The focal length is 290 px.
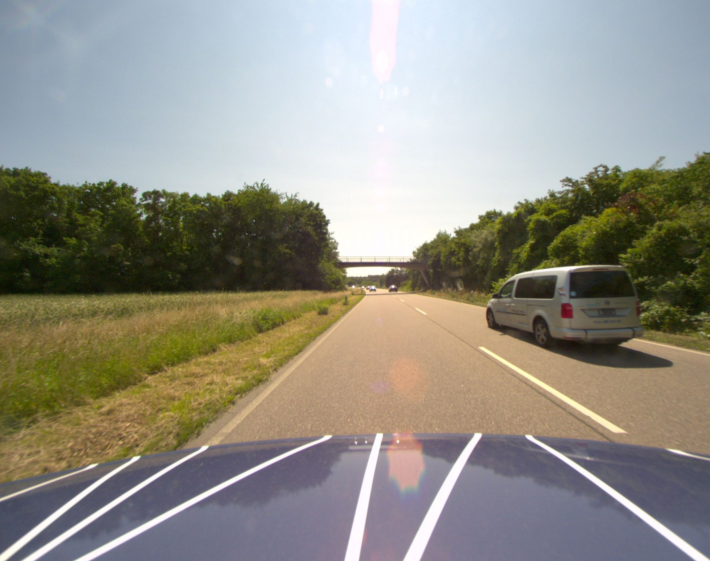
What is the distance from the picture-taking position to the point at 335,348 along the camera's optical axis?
7.87 metres

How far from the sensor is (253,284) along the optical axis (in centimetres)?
4174

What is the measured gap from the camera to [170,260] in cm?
4445

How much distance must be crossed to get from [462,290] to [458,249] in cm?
846

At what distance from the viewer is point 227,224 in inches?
1733

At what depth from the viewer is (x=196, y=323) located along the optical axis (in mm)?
8723

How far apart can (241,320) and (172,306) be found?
314cm

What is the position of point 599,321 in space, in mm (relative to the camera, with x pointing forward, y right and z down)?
(4474, 4076, 683)

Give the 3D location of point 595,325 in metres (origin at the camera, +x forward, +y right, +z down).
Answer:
(4.58, 4.10, 0.77)

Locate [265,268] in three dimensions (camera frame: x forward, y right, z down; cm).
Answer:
(4069, -1190, -154)

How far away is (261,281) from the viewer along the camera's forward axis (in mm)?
41738

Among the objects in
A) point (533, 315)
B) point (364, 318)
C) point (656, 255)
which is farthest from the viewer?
point (364, 318)

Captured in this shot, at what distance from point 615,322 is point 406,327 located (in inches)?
286

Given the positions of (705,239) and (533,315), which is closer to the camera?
(533,315)

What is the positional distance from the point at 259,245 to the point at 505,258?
31569 mm

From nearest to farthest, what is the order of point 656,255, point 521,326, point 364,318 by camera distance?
1. point 521,326
2. point 656,255
3. point 364,318

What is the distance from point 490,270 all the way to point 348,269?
40.4 m

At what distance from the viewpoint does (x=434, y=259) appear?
155ft

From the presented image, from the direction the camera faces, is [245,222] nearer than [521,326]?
No

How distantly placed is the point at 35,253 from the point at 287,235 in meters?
30.7

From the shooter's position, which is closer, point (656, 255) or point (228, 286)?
point (656, 255)

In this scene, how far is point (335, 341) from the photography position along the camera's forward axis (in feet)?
29.1

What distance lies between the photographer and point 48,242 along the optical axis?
4238cm
